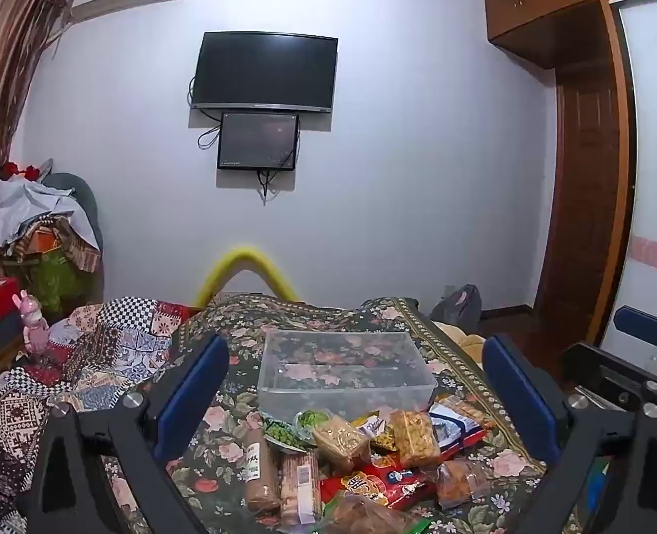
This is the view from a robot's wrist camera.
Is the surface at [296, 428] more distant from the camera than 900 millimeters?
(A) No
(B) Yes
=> A
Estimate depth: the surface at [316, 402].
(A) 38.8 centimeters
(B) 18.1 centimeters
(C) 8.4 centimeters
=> A
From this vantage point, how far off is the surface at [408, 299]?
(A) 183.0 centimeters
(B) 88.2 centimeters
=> B
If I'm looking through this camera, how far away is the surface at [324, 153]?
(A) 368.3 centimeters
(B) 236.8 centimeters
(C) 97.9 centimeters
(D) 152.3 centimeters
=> D
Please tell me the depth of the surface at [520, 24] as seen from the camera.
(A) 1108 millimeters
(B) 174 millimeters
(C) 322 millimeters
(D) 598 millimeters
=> A
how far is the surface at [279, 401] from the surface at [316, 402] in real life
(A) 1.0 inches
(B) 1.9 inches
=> B
